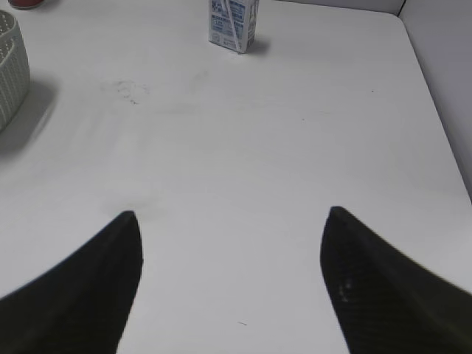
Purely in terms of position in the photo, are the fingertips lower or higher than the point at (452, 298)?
higher
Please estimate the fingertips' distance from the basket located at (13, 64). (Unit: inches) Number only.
15.9
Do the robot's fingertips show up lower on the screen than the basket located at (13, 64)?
yes
